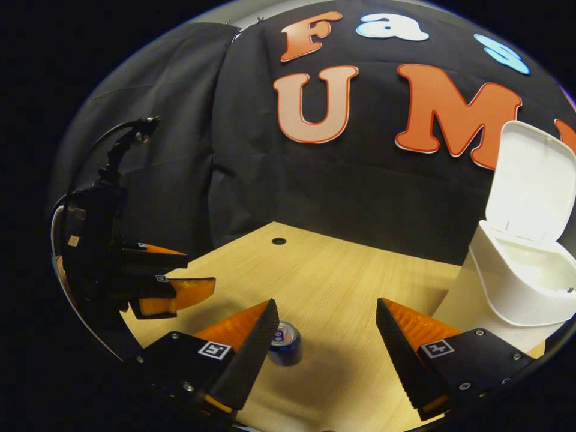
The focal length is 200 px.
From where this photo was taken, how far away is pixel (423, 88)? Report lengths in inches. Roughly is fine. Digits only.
12

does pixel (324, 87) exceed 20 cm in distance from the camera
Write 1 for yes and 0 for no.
1

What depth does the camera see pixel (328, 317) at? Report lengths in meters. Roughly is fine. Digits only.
0.36

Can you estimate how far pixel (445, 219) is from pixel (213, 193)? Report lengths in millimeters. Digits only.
787

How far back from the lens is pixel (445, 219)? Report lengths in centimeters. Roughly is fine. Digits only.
42

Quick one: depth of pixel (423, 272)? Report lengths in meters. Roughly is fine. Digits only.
0.45

